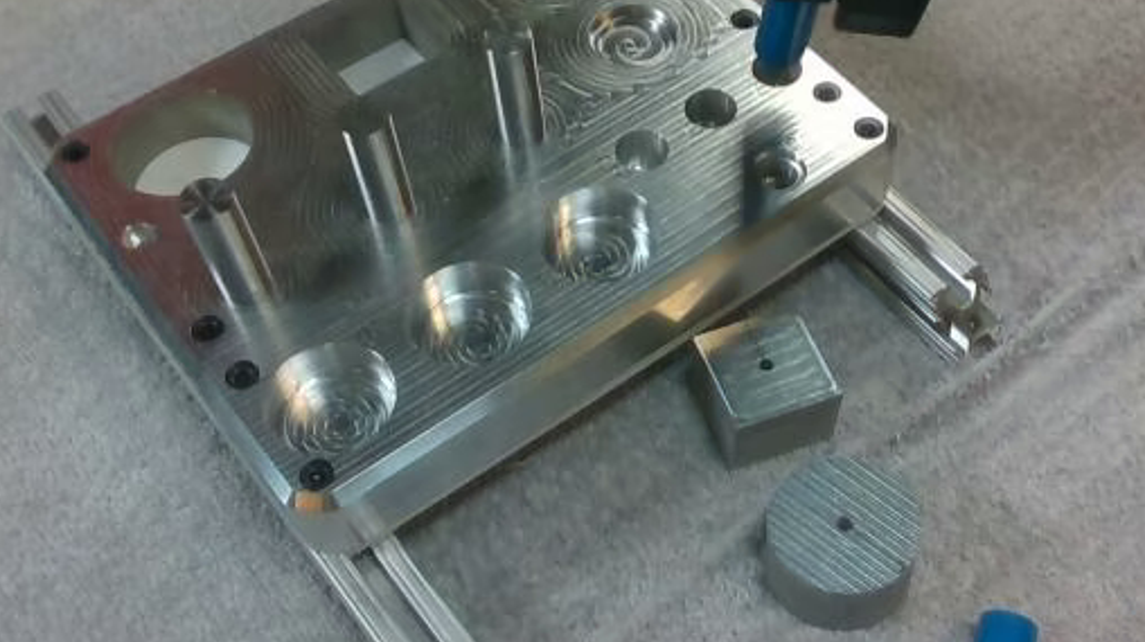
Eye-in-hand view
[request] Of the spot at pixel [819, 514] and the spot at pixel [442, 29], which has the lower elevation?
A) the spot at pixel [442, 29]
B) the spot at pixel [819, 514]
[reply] B
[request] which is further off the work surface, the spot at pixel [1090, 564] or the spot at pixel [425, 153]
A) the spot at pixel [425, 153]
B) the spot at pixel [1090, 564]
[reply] A
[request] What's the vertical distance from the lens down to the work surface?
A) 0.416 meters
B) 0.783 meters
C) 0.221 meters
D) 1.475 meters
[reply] A
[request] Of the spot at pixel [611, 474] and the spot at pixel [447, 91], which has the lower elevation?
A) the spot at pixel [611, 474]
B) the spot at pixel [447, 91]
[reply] A
